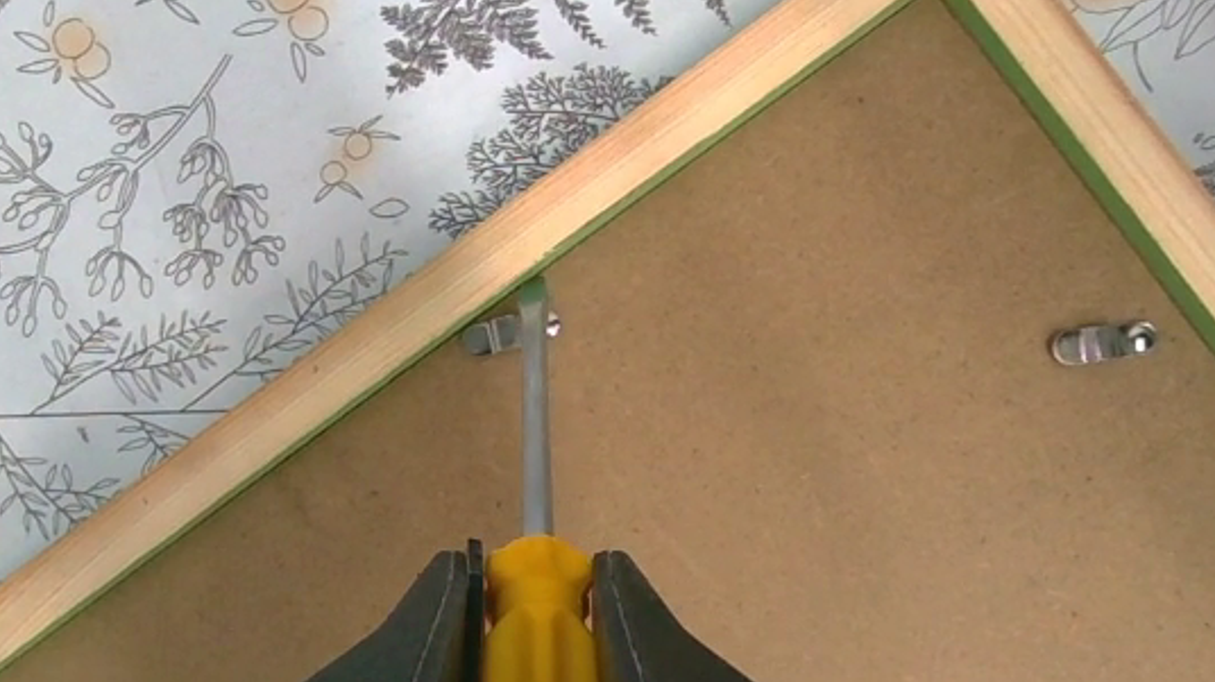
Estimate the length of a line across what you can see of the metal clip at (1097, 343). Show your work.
Physical span ≈ 2.3 cm
Opposite edges: (1053, 351), (1154, 333)
Span in the image = √((1154 − 1053)² + (351 − 333)²) = 103 px
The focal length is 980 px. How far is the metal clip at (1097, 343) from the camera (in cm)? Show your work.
Depth = focal length × physical span ÷ span in the image = 980 × 2.3 ÷ 103 = 21.9 cm
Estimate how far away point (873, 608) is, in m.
0.218
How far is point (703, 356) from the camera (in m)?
0.222
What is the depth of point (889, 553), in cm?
21.8
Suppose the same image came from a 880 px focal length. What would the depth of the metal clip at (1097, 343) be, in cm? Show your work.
Depth = focal length × physical span ÷ span in the image = 880 × 2.3 ÷ 103 = 19.7 cm
